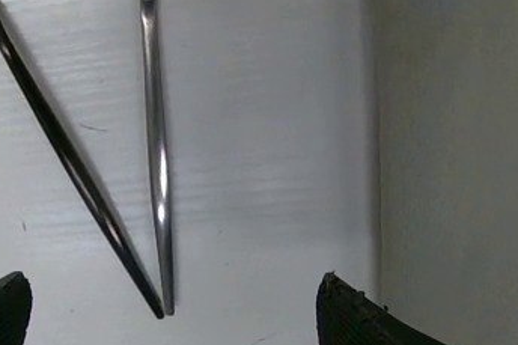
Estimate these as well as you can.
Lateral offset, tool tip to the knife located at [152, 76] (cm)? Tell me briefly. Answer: My estimate is 1.0 cm left.
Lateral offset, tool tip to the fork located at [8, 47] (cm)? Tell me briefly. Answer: My estimate is 6.4 cm left.
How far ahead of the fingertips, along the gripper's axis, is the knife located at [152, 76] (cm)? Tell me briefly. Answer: 10.4 cm forward.
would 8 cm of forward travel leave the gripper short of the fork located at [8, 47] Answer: yes
